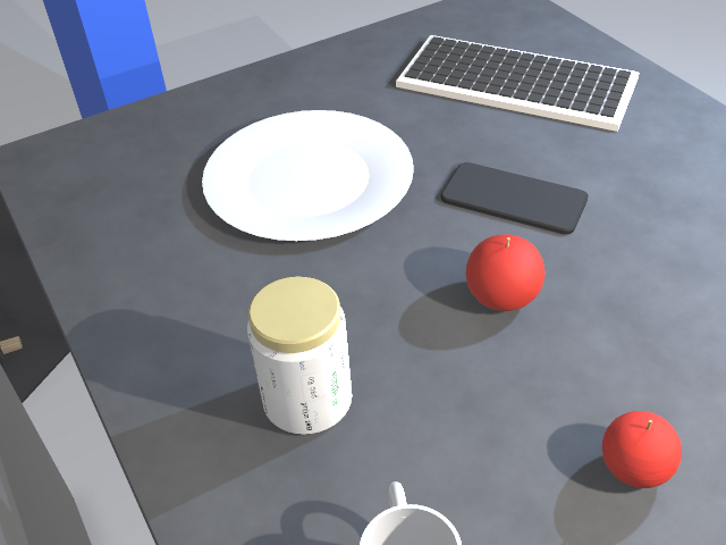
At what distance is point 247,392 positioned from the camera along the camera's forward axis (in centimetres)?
79.0

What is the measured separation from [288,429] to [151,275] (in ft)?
0.88

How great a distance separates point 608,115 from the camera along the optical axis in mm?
1055

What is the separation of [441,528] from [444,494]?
0.319 feet

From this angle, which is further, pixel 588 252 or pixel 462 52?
pixel 462 52

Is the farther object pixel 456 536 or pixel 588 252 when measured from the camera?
pixel 588 252

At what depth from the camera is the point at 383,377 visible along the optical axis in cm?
79.5

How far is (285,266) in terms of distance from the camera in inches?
35.83

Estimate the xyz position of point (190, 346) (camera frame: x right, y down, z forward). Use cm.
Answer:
(-17.1, 7.4, 83.4)

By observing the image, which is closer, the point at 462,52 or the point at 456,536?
the point at 456,536

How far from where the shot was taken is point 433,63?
3.810 feet

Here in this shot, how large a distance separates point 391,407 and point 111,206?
1.455ft

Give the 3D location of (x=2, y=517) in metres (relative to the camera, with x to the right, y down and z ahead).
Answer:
(-0.305, 0.207, 0.715)

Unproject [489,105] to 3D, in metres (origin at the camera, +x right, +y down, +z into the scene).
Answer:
(0.167, -0.221, 1.107)

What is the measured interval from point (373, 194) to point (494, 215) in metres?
0.14

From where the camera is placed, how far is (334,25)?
2865 millimetres

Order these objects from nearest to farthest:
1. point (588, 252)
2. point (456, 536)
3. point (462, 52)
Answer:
point (456, 536)
point (588, 252)
point (462, 52)

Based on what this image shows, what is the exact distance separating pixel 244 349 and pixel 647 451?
15.17 inches

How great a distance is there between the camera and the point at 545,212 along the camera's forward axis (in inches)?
37.01

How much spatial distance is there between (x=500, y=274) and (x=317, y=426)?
22.6 centimetres

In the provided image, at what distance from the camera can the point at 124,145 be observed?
1.08 meters

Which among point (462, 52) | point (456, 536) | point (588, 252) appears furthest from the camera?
point (462, 52)

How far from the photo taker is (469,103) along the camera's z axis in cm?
111.6
